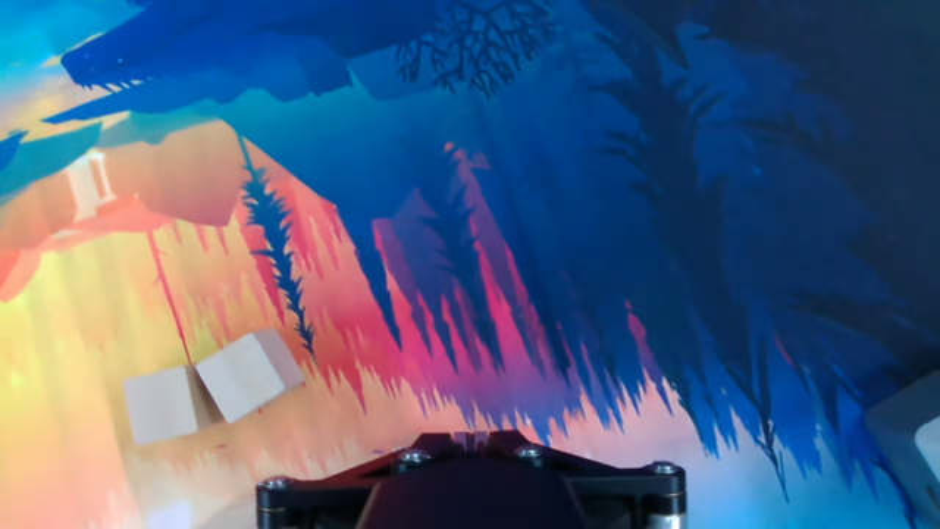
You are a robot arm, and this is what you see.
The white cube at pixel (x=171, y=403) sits thirty centimetres from the camera.
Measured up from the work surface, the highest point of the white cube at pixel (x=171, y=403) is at three centimetres.
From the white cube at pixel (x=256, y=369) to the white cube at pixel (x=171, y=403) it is four centimetres.
